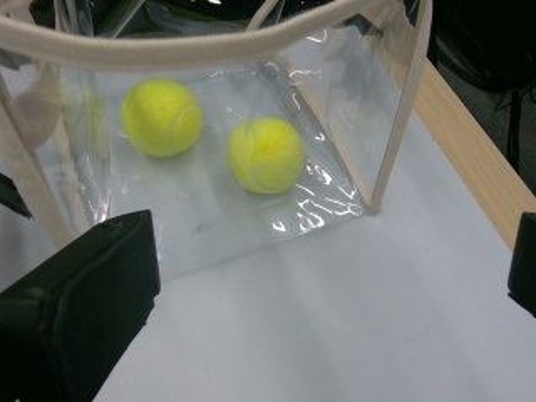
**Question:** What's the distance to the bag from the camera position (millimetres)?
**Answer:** 321

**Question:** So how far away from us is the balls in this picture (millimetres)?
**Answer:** 300

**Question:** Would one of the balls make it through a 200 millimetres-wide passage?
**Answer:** Yes

